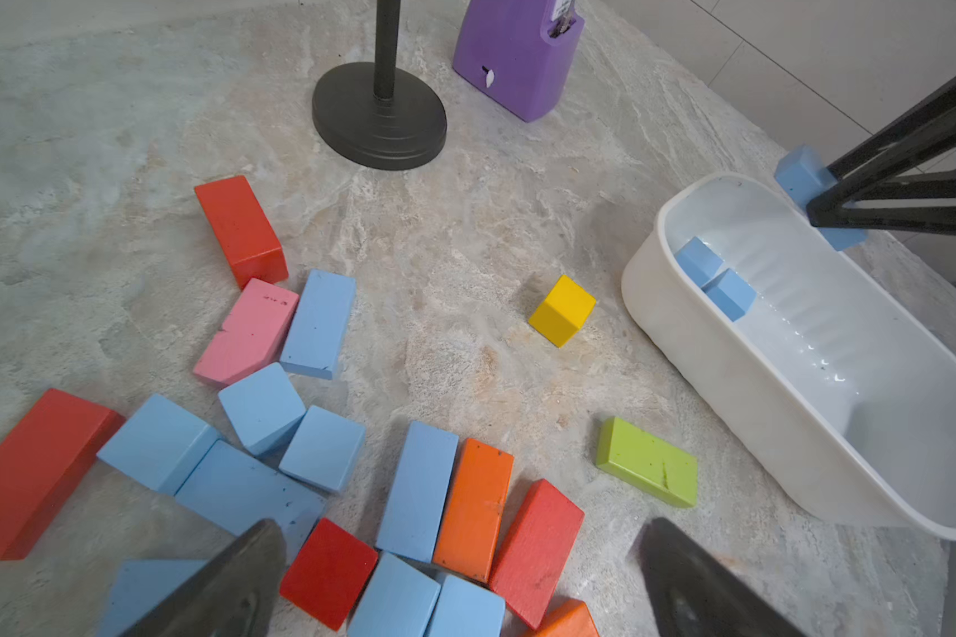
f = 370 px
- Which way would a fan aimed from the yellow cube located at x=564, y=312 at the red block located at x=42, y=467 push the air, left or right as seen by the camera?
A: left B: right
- A: left
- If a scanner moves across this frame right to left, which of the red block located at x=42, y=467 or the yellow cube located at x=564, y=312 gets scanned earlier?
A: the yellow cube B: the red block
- A: the yellow cube
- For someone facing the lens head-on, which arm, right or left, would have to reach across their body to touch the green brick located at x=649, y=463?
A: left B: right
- B: right
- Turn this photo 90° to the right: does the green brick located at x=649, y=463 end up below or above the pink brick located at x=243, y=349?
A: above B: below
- B: below
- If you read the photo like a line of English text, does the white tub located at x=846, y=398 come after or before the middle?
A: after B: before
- A: after
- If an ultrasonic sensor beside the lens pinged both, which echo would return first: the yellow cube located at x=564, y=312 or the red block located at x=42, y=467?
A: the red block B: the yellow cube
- A: the red block
